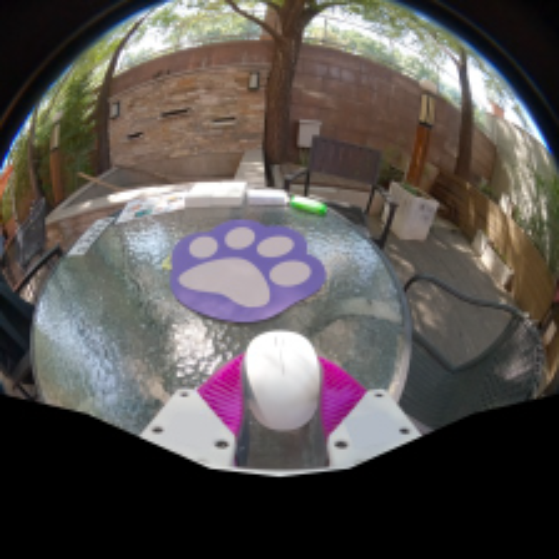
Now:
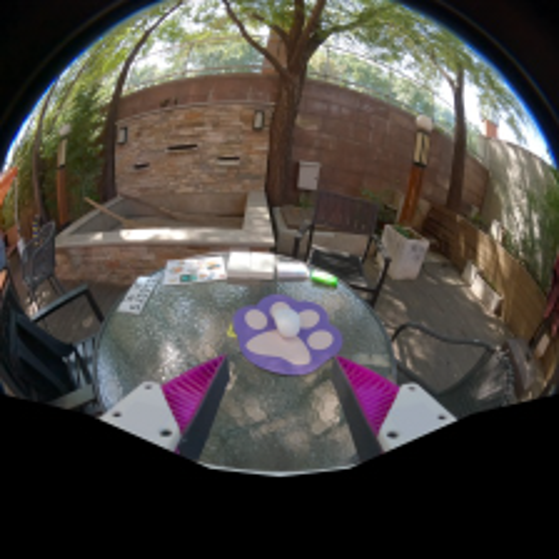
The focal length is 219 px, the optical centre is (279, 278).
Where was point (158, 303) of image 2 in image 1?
[105, 242]
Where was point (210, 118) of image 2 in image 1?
[204, 82]
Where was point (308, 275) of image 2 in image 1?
[286, 201]
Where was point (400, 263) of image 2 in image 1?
[407, 221]
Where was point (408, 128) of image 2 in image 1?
[413, 93]
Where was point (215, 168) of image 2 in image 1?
[210, 129]
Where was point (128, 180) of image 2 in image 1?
[122, 151]
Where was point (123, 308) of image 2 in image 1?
[72, 252]
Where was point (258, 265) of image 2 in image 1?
[224, 192]
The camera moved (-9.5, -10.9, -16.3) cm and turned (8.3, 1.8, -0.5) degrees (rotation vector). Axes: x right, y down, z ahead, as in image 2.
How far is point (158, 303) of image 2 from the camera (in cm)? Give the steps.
In image 1: (105, 242)
Lens distortion: too large to triangulate
Depth by eye ≈ 55.7 cm
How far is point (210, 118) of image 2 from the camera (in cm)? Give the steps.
In image 1: (204, 82)
Lens distortion: too large to triangulate
Depth by eye ≈ 236.3 cm
